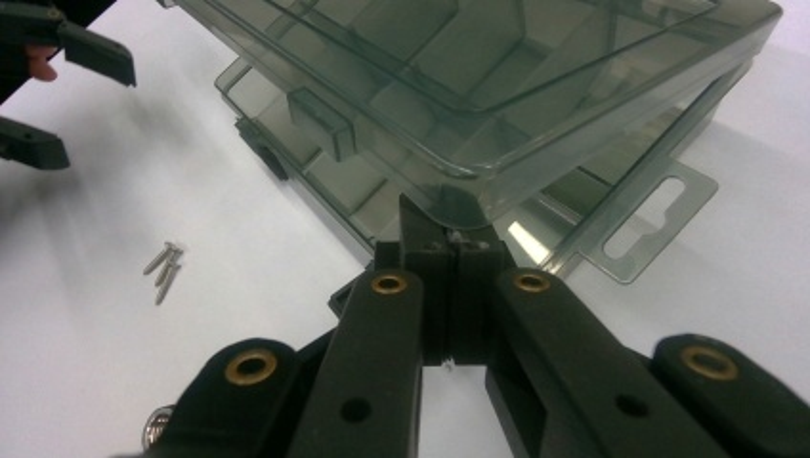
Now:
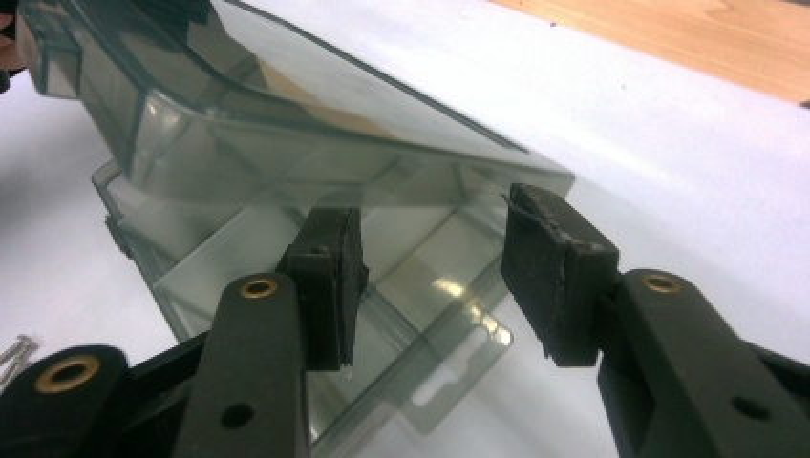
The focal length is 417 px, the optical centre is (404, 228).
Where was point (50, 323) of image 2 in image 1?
[190, 231]
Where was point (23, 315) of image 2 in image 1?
[164, 227]
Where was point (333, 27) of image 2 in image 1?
out of view
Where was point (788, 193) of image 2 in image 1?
out of view
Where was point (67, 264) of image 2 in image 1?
[193, 179]
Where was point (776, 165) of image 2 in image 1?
out of view
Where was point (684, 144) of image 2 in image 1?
out of view
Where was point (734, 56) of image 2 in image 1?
out of view
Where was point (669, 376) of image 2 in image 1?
on the gripper
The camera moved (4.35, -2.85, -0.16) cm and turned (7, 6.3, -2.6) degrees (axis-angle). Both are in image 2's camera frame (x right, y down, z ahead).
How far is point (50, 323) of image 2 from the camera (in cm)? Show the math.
Same point in image 1: (190, 231)
Lens distortion: small
Without the rotation = (190, 231) rotated by (-7, -6.3, 2.6) degrees = (125, 273)
Shift in x = 125 − 50 = 75 px
Pixels from centre = 125 − 404 = -279 px
Depth = (focal length × move right − pixels from centre × move ahead) ÷ shift = (417 × 4.35 − (-279) × (-0.16)) ÷ 75 = (1813.95 − 44.64) ÷ 75 = 1769.31 ÷ 75 = 23.6 cm
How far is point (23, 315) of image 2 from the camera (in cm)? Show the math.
Same point in image 1: (164, 227)
Lens distortion: small
Without the rotation = (164, 227) rotated by (-7, -6.3, 2.6) degrees = (96, 267)
Shift in x = 96 − 23 = 73 px
Pixels from centre = 96 − 404 = -308 px
Depth = (focal length × move right − pixels from centre × move ahead) ÷ shift = (417 × 4.35 − (-308) × (-0.16)) ÷ 73 = (1813.95 − 49.28) ÷ 73 = 1764.67 ÷ 73 = 24.2 cm
